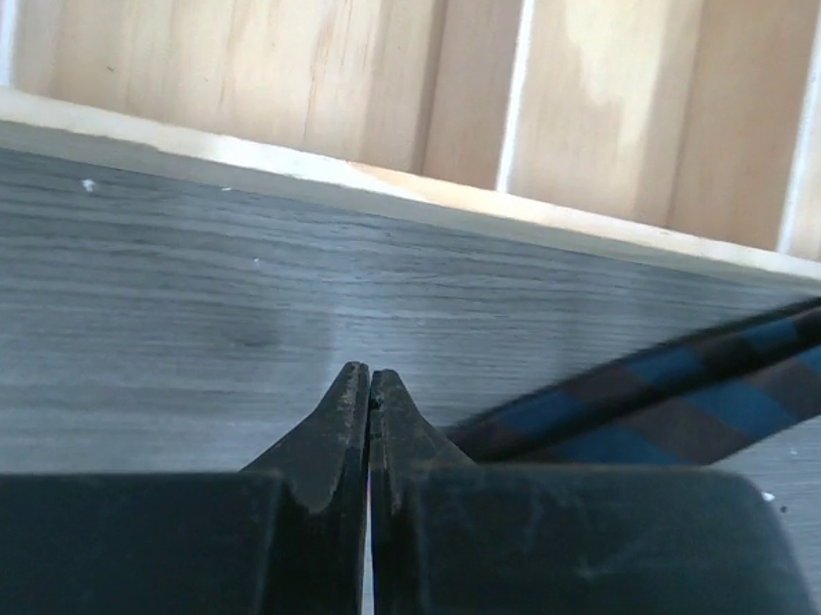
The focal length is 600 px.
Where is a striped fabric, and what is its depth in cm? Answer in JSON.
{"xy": [684, 402], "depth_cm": 23.7}
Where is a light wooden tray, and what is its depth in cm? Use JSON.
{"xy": [688, 121], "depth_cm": 22.7}
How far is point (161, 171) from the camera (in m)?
0.150
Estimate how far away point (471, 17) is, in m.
0.171
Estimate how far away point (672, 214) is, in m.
0.230
